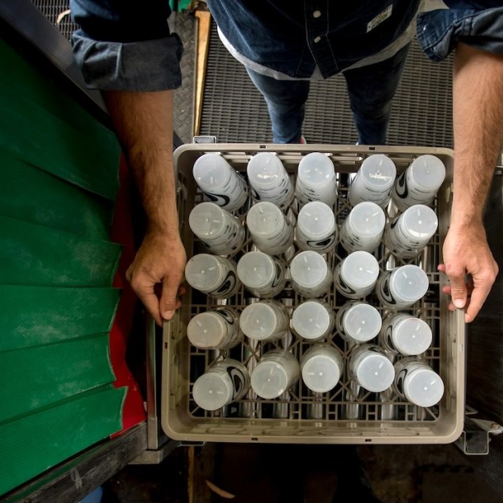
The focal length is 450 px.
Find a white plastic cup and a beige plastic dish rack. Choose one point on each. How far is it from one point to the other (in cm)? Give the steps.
White plastic cup: pixel (219, 182), depth ≈ 71.8 cm
Beige plastic dish rack: pixel (301, 401), depth ≈ 75.1 cm
Offset in the image plane ≈ 38.1 cm
Depth offset = 75.1 − 71.8 = 3.3 cm
Total distance = √(offset in the image plane² + depth offset²) = √(38.1² + 3.3²) = 38.2 cm
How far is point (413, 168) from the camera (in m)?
0.727
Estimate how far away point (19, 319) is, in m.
0.521
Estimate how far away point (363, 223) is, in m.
0.724
